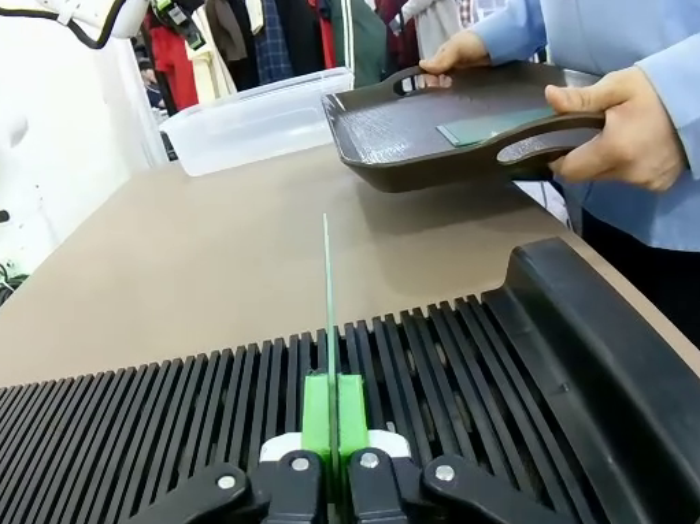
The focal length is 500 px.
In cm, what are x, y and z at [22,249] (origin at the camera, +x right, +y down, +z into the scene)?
(-66.1, -2.7, 85.1)

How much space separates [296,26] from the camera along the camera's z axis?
175.6 centimetres

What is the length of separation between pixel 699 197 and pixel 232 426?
1.284ft

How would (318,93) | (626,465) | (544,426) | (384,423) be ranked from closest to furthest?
(626,465) < (544,426) < (384,423) < (318,93)

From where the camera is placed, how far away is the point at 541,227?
0.37m

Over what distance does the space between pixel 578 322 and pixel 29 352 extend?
404mm

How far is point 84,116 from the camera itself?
5.770 feet

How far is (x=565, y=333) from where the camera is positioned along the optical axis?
0.21 m

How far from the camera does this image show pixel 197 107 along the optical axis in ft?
2.95

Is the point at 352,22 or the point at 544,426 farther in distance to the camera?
the point at 352,22

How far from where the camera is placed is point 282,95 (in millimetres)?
729

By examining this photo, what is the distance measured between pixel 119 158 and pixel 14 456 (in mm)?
1869

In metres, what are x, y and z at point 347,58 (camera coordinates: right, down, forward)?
(-0.005, -0.765, 1.753)

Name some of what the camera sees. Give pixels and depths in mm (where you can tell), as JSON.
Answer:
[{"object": "green PCB", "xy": [328, 286]}, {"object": "long black slotted rack", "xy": [136, 422], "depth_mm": 239}, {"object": "black tray", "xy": [404, 141], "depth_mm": 465}]

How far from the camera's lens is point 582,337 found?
195mm

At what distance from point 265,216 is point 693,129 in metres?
0.42

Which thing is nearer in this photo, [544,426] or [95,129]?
[544,426]

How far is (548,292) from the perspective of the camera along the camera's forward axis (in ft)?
0.75
